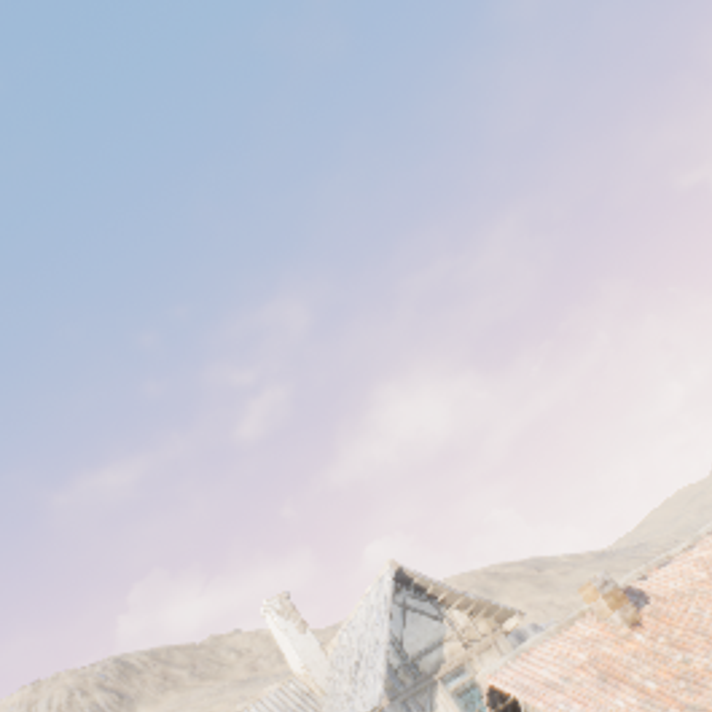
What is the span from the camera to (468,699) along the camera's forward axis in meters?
20.8

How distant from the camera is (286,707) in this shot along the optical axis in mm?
25219

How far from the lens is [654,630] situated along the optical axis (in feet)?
52.0

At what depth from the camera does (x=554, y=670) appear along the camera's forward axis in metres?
15.2

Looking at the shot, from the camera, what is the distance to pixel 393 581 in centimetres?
2252

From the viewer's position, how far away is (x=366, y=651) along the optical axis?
2190 cm

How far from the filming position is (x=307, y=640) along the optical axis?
87.2ft
